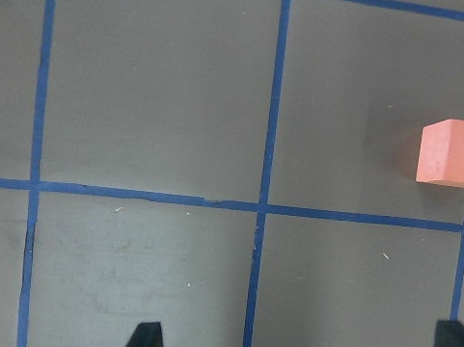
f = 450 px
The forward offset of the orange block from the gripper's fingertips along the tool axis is 0.310 m.
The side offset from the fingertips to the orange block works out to 0.176 m to the right.
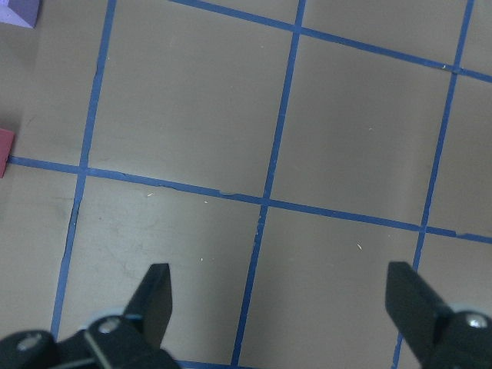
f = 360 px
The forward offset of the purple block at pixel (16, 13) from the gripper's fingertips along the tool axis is 0.278 m.
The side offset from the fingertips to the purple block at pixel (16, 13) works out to 0.283 m to the left.
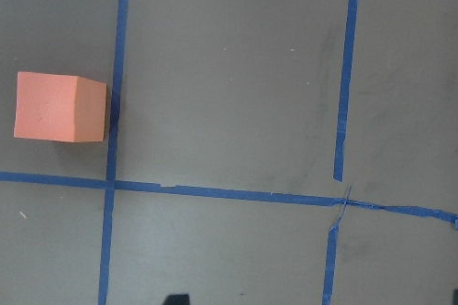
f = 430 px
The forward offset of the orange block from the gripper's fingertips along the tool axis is 0.245 m.
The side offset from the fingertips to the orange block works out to 0.224 m to the left.
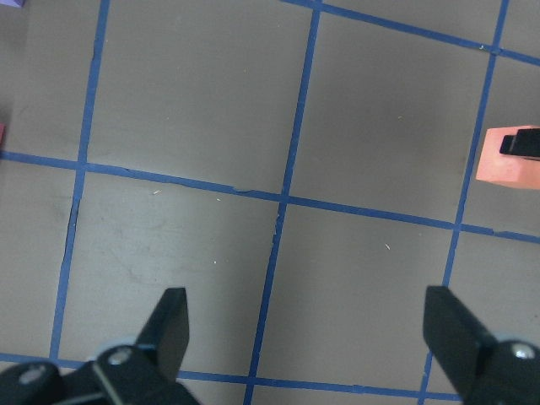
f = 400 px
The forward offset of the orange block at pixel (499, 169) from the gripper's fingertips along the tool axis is 0.281 m.
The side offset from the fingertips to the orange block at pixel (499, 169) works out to 0.223 m to the right.
